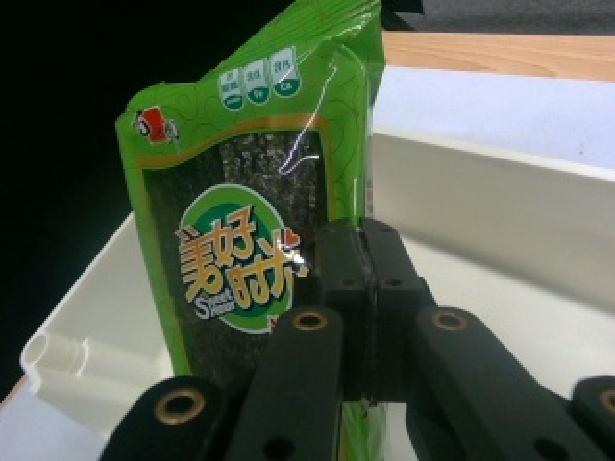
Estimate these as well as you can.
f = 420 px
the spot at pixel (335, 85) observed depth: 4.3in
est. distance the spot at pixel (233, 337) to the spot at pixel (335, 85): 3.5in
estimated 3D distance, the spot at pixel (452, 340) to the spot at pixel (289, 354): 1.0in
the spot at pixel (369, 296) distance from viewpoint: 3.1in
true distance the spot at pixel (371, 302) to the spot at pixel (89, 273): 8.2in
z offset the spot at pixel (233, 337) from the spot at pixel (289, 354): 3.1in
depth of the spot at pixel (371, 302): 3.1in
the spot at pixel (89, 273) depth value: 9.4in
